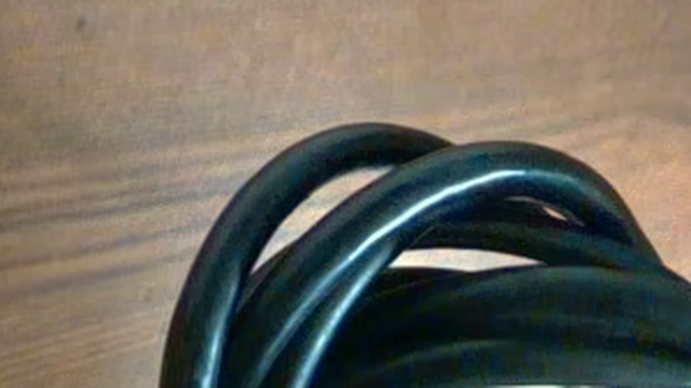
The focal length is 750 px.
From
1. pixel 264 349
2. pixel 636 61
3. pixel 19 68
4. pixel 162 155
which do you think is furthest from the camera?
pixel 636 61

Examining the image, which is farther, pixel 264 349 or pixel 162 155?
pixel 162 155

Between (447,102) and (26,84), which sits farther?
(447,102)

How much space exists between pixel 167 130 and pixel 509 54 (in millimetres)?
158

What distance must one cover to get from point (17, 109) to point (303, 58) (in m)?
0.103

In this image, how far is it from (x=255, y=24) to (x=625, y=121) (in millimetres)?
194

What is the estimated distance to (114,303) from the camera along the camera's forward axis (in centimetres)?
22.8

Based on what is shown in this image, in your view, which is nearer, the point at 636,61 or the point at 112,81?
the point at 112,81

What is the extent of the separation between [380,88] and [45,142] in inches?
5.03

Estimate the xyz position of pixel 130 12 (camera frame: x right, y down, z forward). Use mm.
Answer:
(-69, -58, 234)

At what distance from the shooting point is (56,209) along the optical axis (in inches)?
8.62

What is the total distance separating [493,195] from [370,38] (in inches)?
8.00

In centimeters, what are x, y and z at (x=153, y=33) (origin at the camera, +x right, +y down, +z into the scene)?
(-6.3, -5.2, 23.9)

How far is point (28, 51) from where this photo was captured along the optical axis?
0.215 meters

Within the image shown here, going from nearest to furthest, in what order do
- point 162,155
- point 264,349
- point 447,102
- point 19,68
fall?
point 264,349 < point 19,68 < point 162,155 < point 447,102

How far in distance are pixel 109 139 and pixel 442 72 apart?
0.458 ft

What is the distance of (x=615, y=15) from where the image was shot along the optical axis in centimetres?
36.7

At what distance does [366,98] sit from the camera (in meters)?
0.285

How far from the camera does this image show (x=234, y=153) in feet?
0.832

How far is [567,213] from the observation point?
100 mm

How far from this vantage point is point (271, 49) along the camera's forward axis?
0.263 meters

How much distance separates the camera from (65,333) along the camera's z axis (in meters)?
0.219

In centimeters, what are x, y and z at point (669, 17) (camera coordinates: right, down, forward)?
(15.3, -8.5, 38.9)
